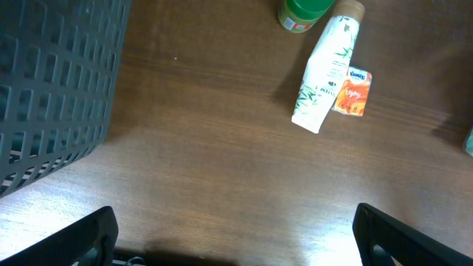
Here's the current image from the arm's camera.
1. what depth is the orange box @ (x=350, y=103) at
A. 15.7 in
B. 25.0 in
A
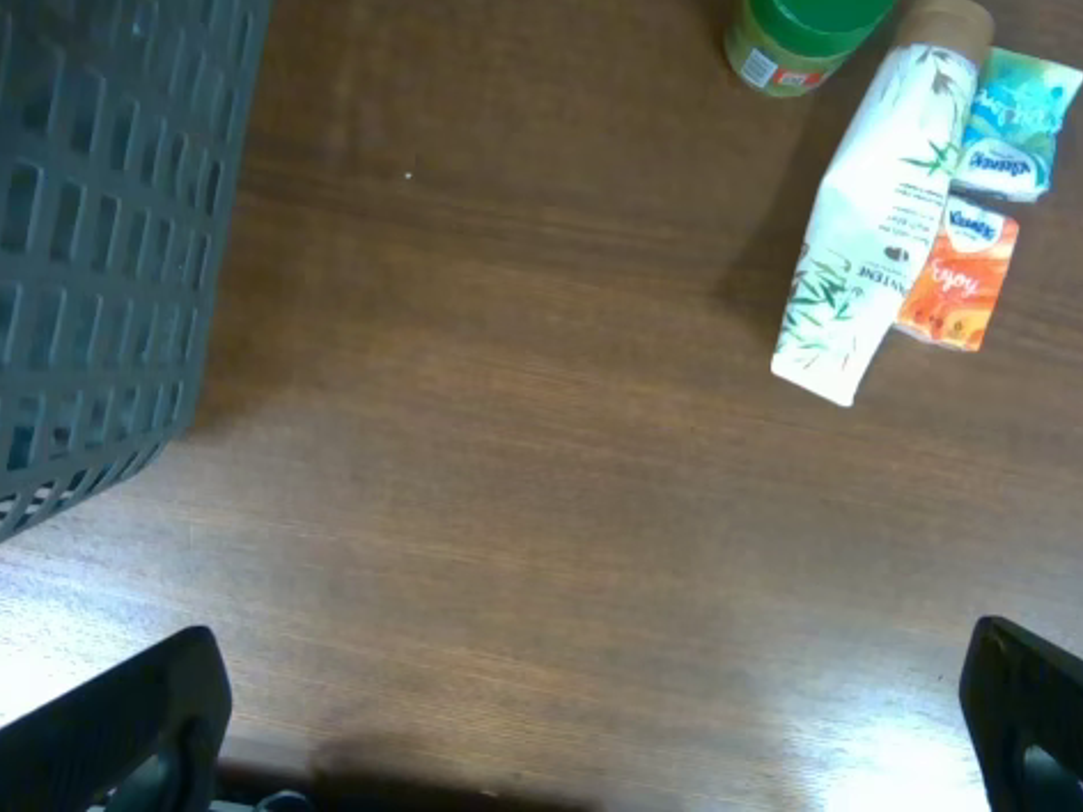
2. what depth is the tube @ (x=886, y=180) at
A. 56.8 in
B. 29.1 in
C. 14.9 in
C
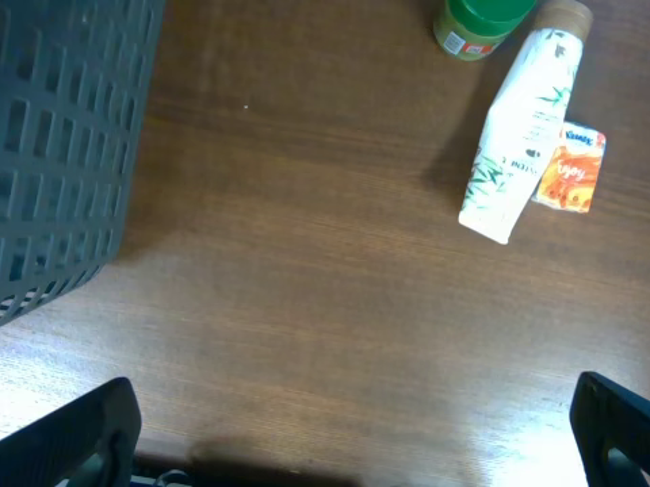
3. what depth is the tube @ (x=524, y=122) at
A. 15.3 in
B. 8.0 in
A
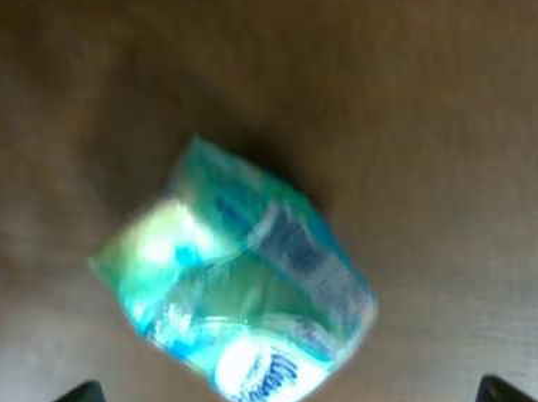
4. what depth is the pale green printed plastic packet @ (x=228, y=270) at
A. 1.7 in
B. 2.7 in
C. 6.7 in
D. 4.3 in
D
